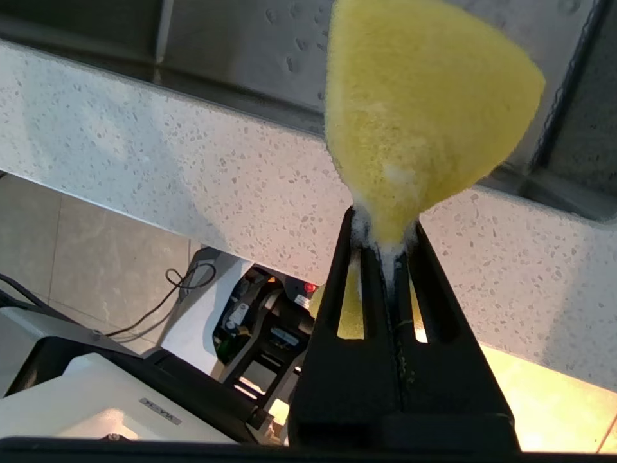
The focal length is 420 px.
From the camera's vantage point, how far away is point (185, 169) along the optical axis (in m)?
0.316

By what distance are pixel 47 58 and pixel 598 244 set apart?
417mm

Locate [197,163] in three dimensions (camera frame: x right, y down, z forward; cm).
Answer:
(-8.1, -5.0, 31.2)

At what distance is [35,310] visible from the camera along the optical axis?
43.8 centimetres

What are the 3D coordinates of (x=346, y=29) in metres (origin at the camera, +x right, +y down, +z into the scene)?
(0.009, -0.046, 0.095)

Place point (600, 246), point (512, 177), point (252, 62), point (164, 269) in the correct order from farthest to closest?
point (164, 269), point (252, 62), point (512, 177), point (600, 246)

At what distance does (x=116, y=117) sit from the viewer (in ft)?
1.063

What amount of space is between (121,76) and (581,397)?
53.19 inches

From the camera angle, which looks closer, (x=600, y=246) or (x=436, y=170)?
(x=436, y=170)

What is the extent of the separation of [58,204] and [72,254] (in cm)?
18.2

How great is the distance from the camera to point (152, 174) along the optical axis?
1.066 ft

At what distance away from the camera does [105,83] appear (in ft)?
1.051

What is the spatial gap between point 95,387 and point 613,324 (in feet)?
1.326

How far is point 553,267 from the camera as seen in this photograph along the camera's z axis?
25.8 centimetres

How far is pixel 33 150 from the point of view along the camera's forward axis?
35.1 centimetres

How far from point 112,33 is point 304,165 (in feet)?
1.060

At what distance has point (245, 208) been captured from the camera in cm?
30.8

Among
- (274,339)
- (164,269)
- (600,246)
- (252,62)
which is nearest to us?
(600,246)

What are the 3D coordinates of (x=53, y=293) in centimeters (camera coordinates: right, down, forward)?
(-91.9, 22.5, 155.9)

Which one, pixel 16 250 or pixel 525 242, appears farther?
pixel 16 250

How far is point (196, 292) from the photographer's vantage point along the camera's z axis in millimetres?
1100

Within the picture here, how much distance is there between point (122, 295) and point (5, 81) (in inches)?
49.14

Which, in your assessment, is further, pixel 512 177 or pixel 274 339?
pixel 274 339
